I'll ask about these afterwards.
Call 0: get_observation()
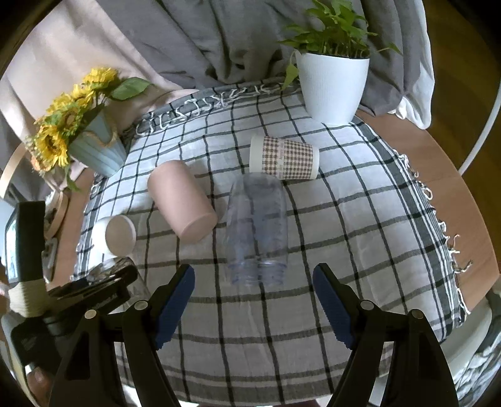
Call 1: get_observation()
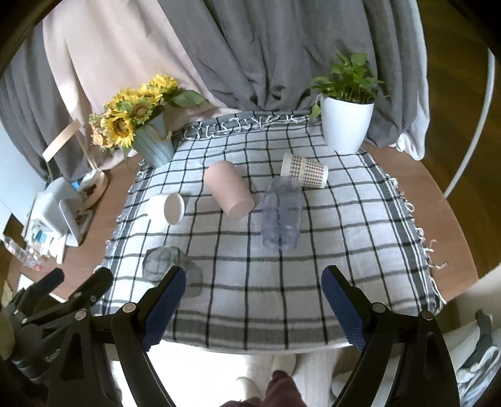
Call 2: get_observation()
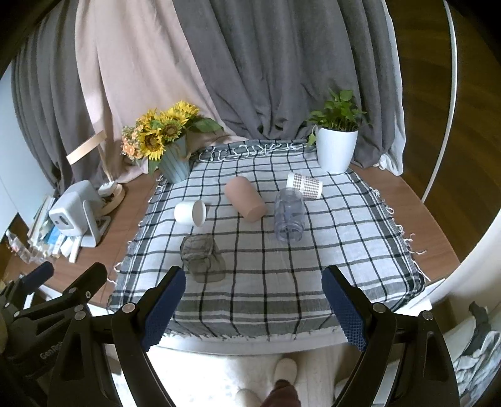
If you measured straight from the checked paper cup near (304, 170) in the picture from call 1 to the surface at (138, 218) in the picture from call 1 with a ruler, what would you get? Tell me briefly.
It comes to 41.2 centimeters.
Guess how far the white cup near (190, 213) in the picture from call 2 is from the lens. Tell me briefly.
Depth: 44.4 centimeters.
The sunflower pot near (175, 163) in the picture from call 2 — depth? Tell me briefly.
Close to 60.7 centimeters.
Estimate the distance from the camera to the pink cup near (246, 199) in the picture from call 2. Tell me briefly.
Looks like 45.8 centimeters.
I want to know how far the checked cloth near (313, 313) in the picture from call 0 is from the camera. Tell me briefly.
Roughly 19.6 centimeters from the viewpoint.
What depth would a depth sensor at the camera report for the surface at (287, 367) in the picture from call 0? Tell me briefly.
Looks like 16.7 centimeters.
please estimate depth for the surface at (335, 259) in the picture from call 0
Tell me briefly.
I'd say 22.1 centimeters.
